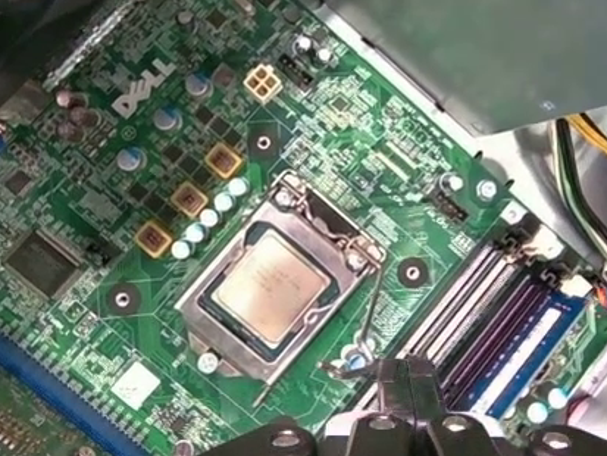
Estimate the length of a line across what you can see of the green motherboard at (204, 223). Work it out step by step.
Real size ≈ 16.0 cm
Edge pixels: (63, 383), (355, 53)
Apparent size = √((355 - 63)² + (383 - 53)²) = 441 px
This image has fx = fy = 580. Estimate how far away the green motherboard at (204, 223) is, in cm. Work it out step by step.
Depth = focal length × real size / apparent size = 580 × 16.0 / 441 = 21.0 cm
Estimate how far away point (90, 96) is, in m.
0.211
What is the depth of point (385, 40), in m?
0.222
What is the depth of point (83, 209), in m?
0.208
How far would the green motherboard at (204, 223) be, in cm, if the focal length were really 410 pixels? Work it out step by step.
Depth = focal length × real size / apparent size = 410 × 16.0 / 441 = 14.9 cm
